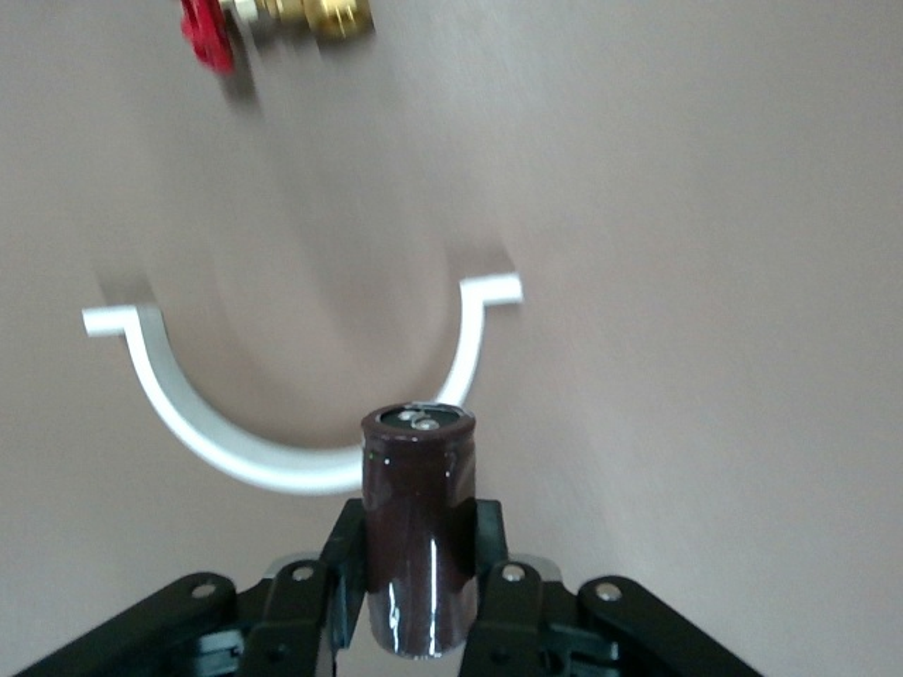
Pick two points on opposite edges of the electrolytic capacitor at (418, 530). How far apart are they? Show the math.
True size ≈ 2.9 cm
Endpoints: (365, 531), (476, 529)
Size in pixels = √((476 − 365)² + (531 − 529)²) = 111 px
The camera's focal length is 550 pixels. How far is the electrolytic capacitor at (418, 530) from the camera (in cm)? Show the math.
Depth = focal length × true size ÷ size in pixels = 550 × 2.9 ÷ 111 = 14.4 cm
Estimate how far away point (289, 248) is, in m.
0.26
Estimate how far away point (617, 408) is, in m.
0.27
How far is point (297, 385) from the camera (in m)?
0.27
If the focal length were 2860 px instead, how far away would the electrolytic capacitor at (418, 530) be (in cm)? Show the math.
Depth = focal length × true size ÷ size in pixels = 2860 × 2.9 ÷ 111 = 74.7 cm
